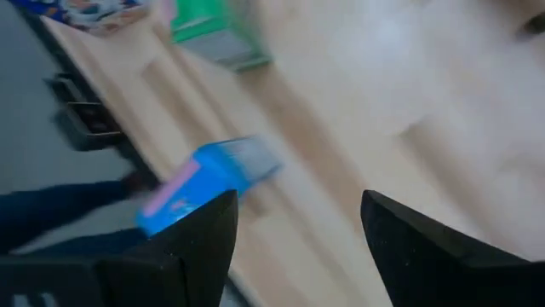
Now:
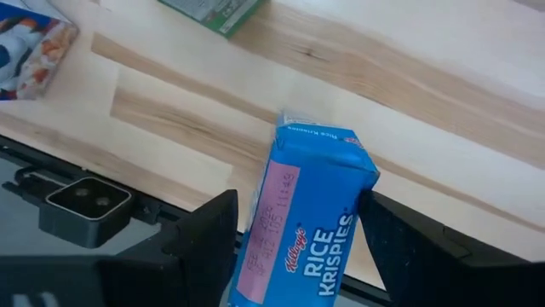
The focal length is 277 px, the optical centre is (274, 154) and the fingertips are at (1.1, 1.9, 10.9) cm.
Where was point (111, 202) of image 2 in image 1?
[106, 129]
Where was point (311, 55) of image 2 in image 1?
[280, 112]
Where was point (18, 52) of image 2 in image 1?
[105, 10]
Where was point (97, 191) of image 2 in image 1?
[100, 116]
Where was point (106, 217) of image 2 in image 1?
[96, 136]
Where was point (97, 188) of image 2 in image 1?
[101, 114]
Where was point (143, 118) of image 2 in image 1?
[157, 90]
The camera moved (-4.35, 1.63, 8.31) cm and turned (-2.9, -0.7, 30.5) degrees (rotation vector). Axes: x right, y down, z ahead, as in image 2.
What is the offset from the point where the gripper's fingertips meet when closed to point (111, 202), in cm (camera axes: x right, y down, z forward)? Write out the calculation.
Match in image 1: (106, 129)
Lens distortion: small
Corrected for the turn = (106, 129) rotated by (2.9, 0.7, -30.5) degrees = (118, 203)
Shift in x = 118 − 111 = 7 px, too small to triangulate
Estimated depth ≈ 20.9 cm
Right of the camera = (x − centre x) × depth ÷ focal length = (111 − 274) × 20.9 ÷ 277 = -12.3 cm
Down from the camera = (y − centre y) × depth ÷ focal length = (202 − 154) × 20.9 ÷ 277 = 3.6 cm
From the fingertips = (right, down, depth) − fingertips = (-12.3, 3.6, 20.9) − (1.1, 1.9, 10.9) = (-13.4, 1.7, 10.0) cm
Is that point where the fingertips would close? no
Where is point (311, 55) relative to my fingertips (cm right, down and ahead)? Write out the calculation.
Match in image 1: (280, 112)
Lens distortion: small
Corrected for the turn = (280, 112) rotated by (2.9, 0.7, -30.5) degrees = (257, 100)
Shift in x = 257 − 311 = -54 px
Pixels from centre = 257 − 274 = -17 px
Depth = (focal length × move right − pixels from centre × move ahead) ÷ shift = (277 × (-4.35) − (-17) × 8.31) ÷ (-54) = (-1204.95 − (-141.27)) ÷ (-54) = -1063.68 ÷ (-54) = 19.7 cm
Right of the camera = (x − centre x) × depth ÷ focal length = (311 − 274) × 19.7 ÷ 277 = 2.6 cm
Down from the camera = (y − centre y) × depth ÷ focal length = (55 − 154) × 19.7 ÷ 277 = -7.0 cm
From the fingertips = (right, down, depth) − fingertips = (2.6, -7.0, 19.7) − (1.1, 1.9, 10.9) = (1.5, -8.9, 8.8) cm
Is that point where the fingertips would close? no
